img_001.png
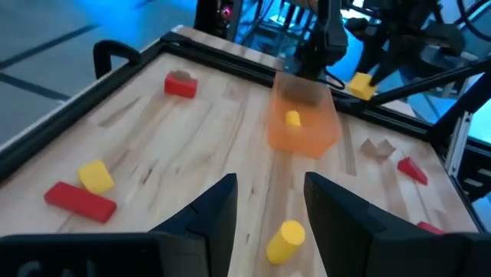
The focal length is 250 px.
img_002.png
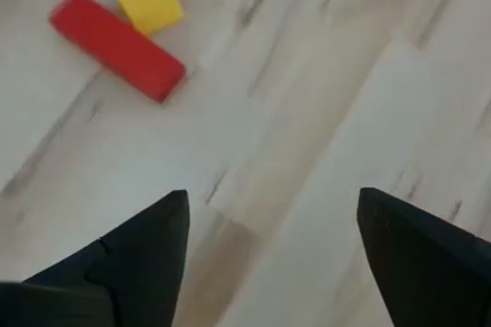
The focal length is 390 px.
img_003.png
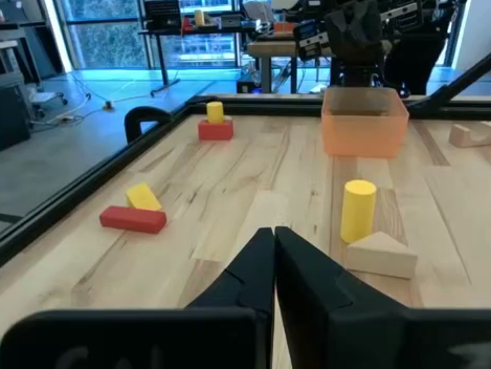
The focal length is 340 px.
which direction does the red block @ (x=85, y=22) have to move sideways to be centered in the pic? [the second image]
right
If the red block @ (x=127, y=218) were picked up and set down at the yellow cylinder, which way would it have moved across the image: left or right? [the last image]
right
